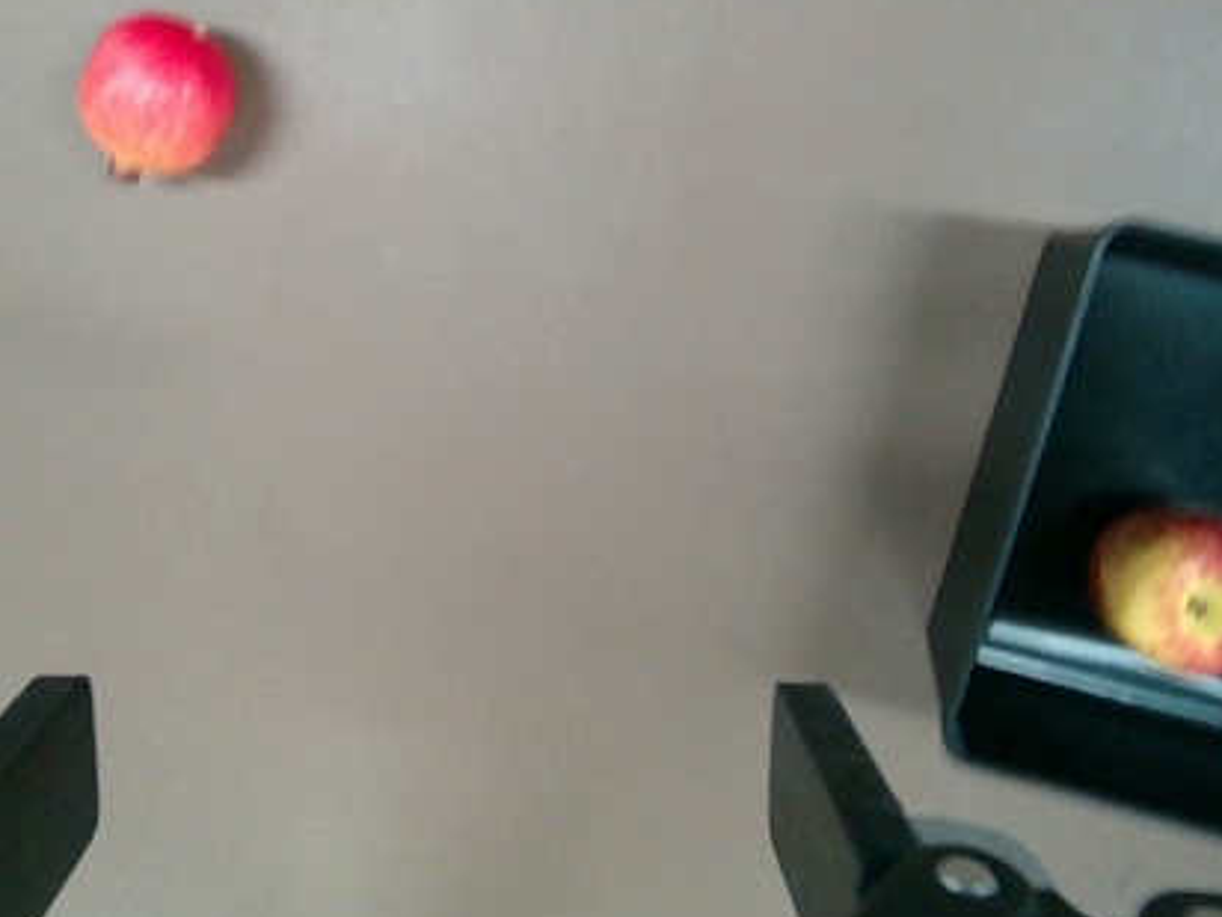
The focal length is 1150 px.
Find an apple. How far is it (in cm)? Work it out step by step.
Pixel: (1184, 577)
Opposite edges: (1180, 668), (1198, 509)
Size in the image = sqrt((1198 - 1180)**2 + (668 - 509)**2) = 160 px
Actual size ~ 7.1 cm
Depth = focal length * actual size / size in the image = 1150 * 7.1 / 160 = 51.0 cm
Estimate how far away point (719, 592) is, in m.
0.602
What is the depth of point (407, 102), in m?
0.599
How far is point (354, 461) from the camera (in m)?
0.631
